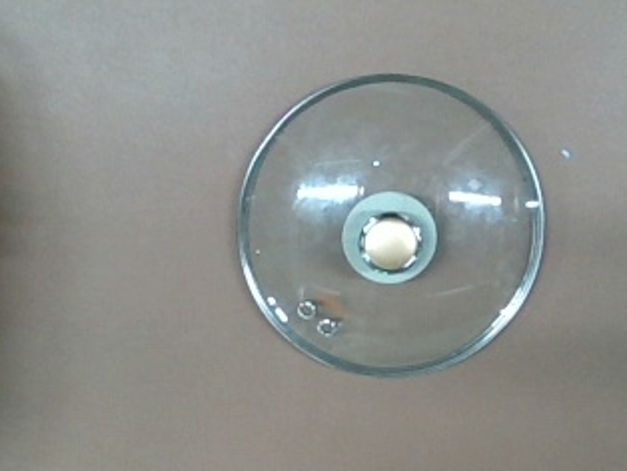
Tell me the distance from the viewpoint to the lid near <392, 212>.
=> 570 mm
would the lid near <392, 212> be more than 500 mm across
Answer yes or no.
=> no
